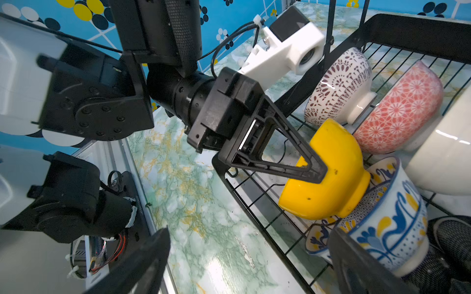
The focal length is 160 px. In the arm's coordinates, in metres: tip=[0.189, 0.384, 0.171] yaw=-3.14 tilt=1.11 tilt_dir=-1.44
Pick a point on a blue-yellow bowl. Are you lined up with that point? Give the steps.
Blue-yellow bowl: at (390, 223)
Spot straight below the gripper: (274, 258)
Error right in the picture ~ 0.092 m
Error up in the picture ~ 0.011 m
Picture right, in the arm's axes = (cos(yaw), sin(yaw)) = (cos(-3.14), sin(-3.14)) = (-1.000, -0.002)
Picture up, in the arm's axes = (-sin(yaw), cos(yaw)) = (0.002, -1.000)
Move = error right * picture right + error up * picture up = 0.092 * (-1.000, -0.002) + 0.011 * (0.002, -1.000) = (-0.092, -0.011) m
Goal = tip + move = (0.189, 0.384) + (-0.092, -0.011) = (0.097, 0.373) m
Length of the move = sqrt((-0.092)**2 + (-0.011)**2) = 0.093 m
Lined up (within 0.02 m)? 0.093 >= 0.02, so no
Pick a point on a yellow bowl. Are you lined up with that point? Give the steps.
Yellow bowl: at (328, 178)
Spot straight below the gripper: (274, 258)
Error right in the picture ~ 0.062 m
Error up in the picture ~ 0.046 m
Picture right, in the arm's axes = (cos(yaw), sin(yaw)) = (cos(-3.14), sin(-3.14)) = (-1.000, -0.002)
Picture up, in the arm's axes = (-sin(yaw), cos(yaw)) = (0.002, -1.000)
Move = error right * picture right + error up * picture up = 0.062 * (-1.000, -0.002) + 0.046 * (0.002, -1.000) = (-0.062, -0.046) m
Goal = tip + move = (0.189, 0.384) + (-0.062, -0.046) = (0.127, 0.338) m
Length of the move = sqrt((-0.062)**2 + (-0.046)**2) = 0.077 m
Lined up (within 0.02 m)? 0.077 >= 0.02, so no
